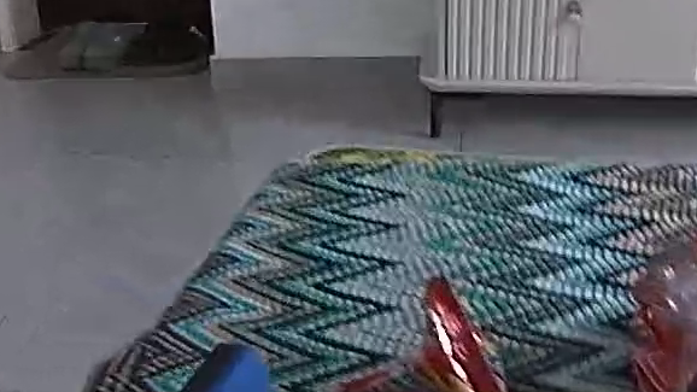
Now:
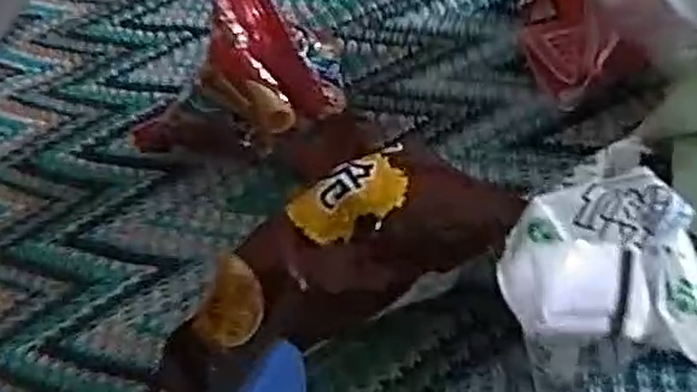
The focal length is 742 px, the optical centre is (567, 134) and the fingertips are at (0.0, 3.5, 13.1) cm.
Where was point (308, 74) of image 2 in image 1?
[490, 375]
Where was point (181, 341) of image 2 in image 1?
out of view
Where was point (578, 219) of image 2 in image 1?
out of view
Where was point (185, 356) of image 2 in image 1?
out of view
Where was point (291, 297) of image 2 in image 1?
out of view
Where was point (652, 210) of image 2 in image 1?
out of view
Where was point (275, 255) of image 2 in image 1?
out of view
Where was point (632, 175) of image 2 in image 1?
out of view
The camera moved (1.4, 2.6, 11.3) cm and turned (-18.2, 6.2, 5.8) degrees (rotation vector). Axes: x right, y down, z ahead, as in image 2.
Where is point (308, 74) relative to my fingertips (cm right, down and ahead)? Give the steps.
Same point in image 1: (490, 375)
Lens distortion: too large to triangulate
Estimated depth: about 21.0 cm
Right of the camera: about -7.7 cm
Down from the camera: about -1.8 cm
Offset = (right, down, depth) - fingertips = (-7.7, -1.8, 21.0) - (0.0, 3.5, 13.1) = (-7.7, -5.3, 7.9) cm
Would the fingertips close on that exact spot? no
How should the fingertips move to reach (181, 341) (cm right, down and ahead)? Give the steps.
Same point in image 1: out of view, so can't triangulate
Estimated depth: about 16.2 cm
Right of the camera: about -9.6 cm
Down from the camera: about 5.2 cm
Offset = (right, down, depth) - fingertips = (-9.6, 5.2, 16.2) - (0.0, 3.5, 13.1) = (-9.6, 1.7, 3.1) cm
Would the fingertips close on that exact spot? no
